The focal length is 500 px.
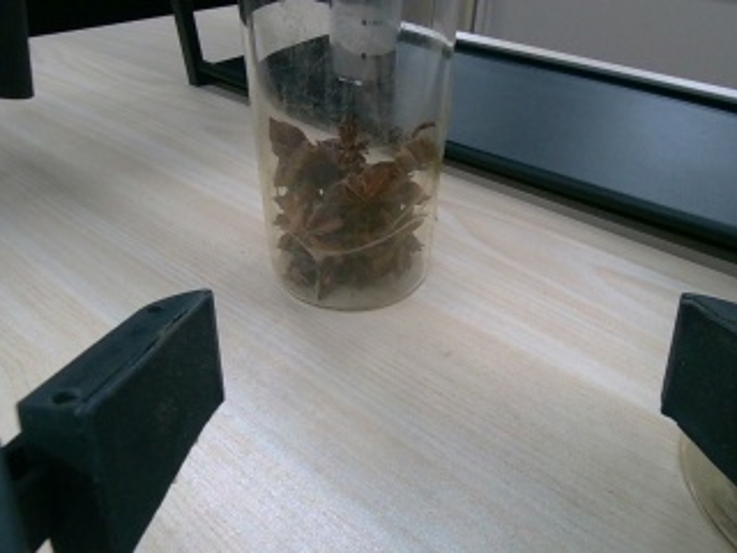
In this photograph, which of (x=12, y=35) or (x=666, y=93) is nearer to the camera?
(x=12, y=35)

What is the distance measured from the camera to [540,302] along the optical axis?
0.19 metres

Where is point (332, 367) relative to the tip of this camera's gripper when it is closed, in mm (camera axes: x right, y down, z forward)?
(-26, 21, 55)

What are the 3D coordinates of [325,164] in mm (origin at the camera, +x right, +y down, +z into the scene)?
(-13, -35, 156)

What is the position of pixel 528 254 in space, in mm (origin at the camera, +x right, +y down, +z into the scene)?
(71, -10, 218)

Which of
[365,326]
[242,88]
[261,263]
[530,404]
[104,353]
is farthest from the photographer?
[242,88]

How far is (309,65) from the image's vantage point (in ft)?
0.46

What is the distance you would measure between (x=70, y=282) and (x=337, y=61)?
5.39 inches

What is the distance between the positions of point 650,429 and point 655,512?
2.8 centimetres

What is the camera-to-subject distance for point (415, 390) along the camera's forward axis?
15.9 cm

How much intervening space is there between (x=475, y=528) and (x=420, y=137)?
4.46 inches

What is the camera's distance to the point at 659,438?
0.15 m

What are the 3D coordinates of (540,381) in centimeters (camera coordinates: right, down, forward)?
(5.7, 3.5, 16.3)

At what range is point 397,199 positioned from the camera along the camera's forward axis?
165mm

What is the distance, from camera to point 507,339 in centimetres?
17.7

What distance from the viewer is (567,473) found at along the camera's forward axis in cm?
13.7

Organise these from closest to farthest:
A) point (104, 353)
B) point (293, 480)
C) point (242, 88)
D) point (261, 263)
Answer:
point (104, 353)
point (293, 480)
point (261, 263)
point (242, 88)

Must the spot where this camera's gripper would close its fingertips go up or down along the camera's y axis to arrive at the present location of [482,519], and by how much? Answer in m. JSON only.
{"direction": "down", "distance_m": 0.054}

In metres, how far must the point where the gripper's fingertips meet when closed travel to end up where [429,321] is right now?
0.07

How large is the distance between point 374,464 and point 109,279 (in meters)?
0.13

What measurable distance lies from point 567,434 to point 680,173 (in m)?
0.19

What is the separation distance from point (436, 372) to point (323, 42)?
0.346 ft

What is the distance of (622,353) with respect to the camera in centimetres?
17.3

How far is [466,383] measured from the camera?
162mm

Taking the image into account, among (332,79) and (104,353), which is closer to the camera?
(104,353)

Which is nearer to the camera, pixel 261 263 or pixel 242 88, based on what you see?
pixel 261 263

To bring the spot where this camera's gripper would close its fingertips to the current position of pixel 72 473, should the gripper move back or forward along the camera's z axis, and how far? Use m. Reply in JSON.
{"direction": "back", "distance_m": 0.053}
